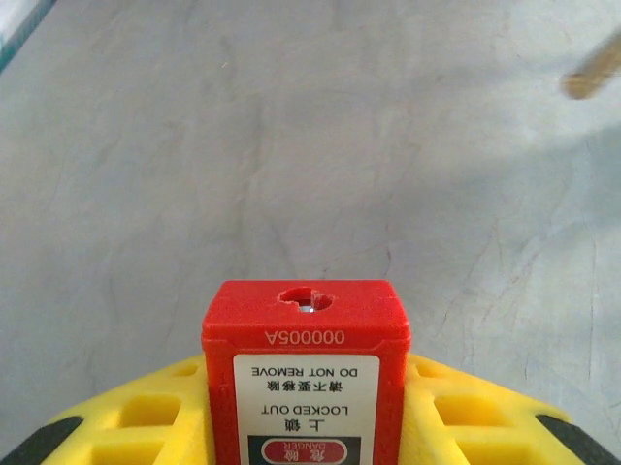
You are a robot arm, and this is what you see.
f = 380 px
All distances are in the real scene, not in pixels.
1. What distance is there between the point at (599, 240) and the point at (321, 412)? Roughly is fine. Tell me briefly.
Roughly 30 cm.
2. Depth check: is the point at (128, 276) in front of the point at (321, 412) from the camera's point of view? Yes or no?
no
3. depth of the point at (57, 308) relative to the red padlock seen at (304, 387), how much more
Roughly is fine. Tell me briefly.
By about 24 cm.
